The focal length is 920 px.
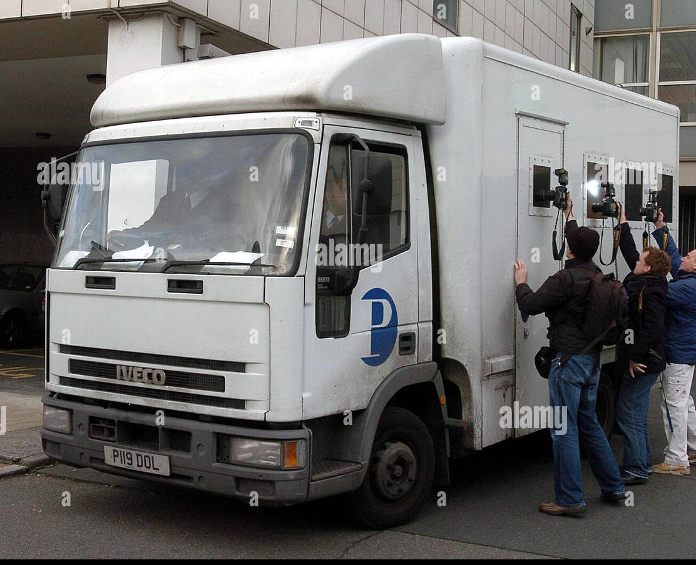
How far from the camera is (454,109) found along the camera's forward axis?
244 inches

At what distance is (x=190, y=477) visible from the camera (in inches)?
209

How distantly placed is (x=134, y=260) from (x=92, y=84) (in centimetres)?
1002

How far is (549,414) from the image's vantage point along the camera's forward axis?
716 cm

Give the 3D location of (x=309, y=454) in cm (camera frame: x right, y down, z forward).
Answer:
(-22, 96, 516)

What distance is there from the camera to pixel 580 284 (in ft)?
20.4

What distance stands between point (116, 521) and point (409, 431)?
2.01 metres

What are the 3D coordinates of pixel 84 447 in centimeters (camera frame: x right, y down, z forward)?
(-165, 104, 578)

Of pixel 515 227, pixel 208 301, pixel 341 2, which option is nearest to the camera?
pixel 208 301

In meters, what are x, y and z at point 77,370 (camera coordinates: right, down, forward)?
(-1.72, 0.56, 5.88)

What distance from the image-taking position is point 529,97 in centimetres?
677

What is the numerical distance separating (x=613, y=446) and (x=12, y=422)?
5863mm

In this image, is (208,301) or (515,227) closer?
(208,301)

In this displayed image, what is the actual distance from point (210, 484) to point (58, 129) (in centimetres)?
1654

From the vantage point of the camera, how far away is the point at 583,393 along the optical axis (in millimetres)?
6403

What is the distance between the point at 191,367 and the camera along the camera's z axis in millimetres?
5335

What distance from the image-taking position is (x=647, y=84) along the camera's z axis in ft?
69.7

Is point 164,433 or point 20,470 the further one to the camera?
point 20,470

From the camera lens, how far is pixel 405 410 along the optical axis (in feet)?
19.5

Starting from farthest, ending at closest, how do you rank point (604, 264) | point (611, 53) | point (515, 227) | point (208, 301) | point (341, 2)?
point (611, 53) > point (341, 2) > point (604, 264) > point (515, 227) > point (208, 301)

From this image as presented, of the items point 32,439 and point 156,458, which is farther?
point 32,439

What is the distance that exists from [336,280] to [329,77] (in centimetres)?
120
